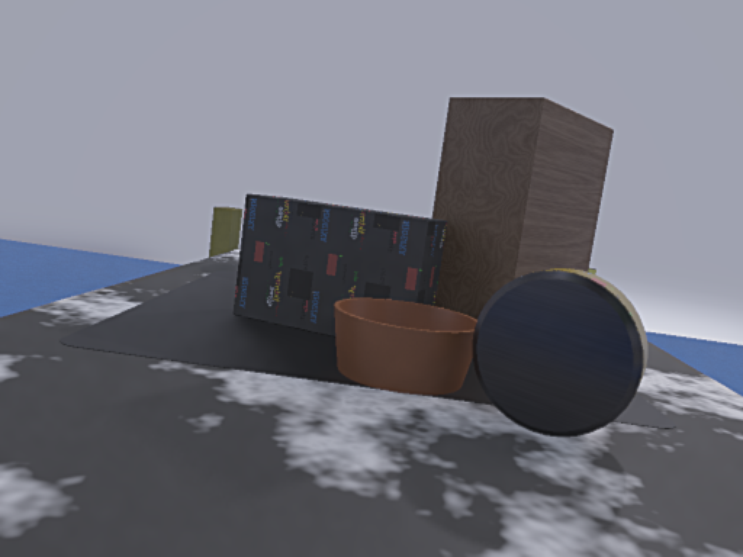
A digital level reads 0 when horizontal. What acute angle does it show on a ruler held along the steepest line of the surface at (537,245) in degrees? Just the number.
90

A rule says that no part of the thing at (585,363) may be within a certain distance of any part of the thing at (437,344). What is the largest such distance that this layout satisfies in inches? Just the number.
0.4

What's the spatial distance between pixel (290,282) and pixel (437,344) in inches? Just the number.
6.6

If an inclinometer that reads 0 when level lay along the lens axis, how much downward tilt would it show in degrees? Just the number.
7

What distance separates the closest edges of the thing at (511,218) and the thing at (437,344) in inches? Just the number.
2.3

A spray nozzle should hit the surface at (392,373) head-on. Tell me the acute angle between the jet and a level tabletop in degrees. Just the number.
11

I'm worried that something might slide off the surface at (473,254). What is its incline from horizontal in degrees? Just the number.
90

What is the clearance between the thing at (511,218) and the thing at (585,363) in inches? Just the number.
4.2

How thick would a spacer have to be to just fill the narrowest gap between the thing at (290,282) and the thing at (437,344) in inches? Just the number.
0.4

